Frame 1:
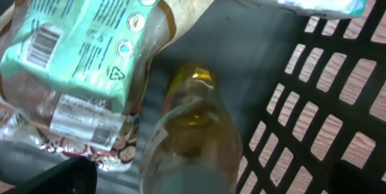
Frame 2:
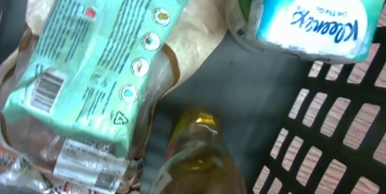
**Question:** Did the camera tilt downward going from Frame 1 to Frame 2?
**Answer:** no

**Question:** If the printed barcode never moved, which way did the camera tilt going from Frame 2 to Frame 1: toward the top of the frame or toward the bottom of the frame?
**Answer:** toward the bottom of the frame

